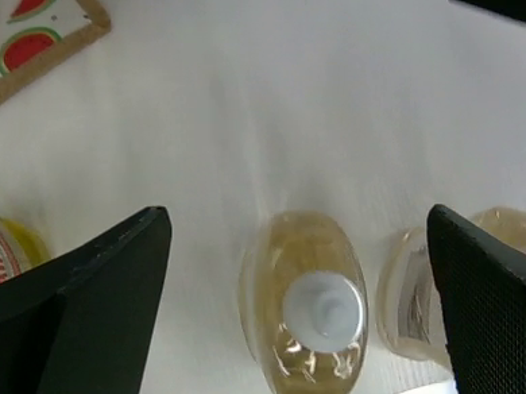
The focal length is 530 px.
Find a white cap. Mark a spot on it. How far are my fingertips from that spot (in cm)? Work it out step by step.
Where the fingertips would meet: pixel (293, 220), depth ≈ 14.9 cm
White cap: pixel (324, 305), depth ≈ 19.3 cm
Ahead = object depth − fingertip depth = 19.3 − 14.9 = 4.4 cm
Right of the fingertips ≈ 1.2 cm
Down from the fingertips ≈ 3.7 cm
Total distance = √(ahead² + right² + down²) = √(4.4² + 1.2² + 3.7²) = 5.9 cm
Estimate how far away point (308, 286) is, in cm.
20.0
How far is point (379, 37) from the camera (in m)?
0.426
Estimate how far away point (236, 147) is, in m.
0.389
